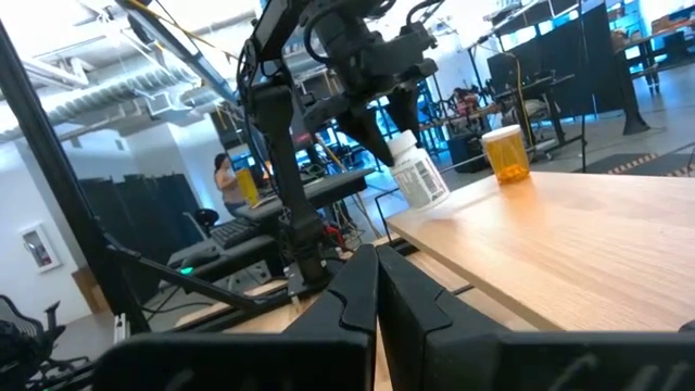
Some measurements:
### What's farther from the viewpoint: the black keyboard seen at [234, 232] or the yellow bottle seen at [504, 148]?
the black keyboard

